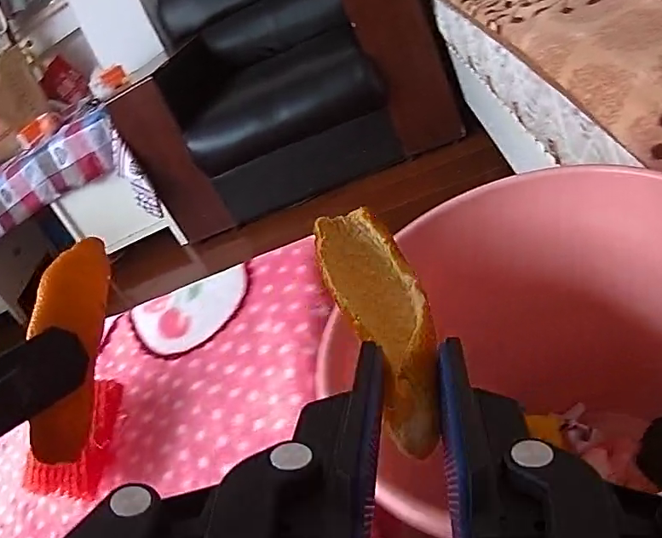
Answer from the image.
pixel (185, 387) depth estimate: 34.3 centimeters
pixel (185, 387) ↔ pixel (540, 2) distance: 64.4 centimeters
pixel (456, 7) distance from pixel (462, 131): 54.8 centimeters
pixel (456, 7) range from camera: 86.0 centimeters
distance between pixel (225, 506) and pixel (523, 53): 63.0 centimeters
